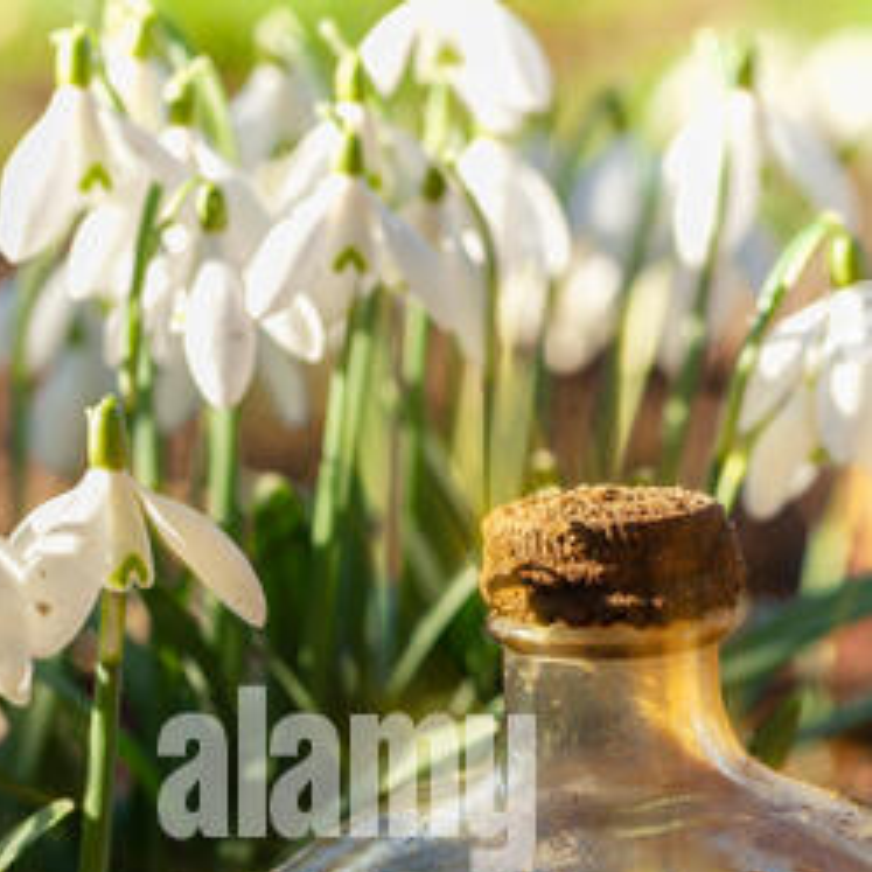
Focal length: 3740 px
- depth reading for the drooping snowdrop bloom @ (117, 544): 36.2 cm
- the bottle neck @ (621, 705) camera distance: 38.6 cm
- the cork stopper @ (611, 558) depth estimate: 36.7 cm
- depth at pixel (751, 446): 45.6 cm
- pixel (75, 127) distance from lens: 41.2 cm
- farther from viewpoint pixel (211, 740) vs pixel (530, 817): pixel (211, 740)
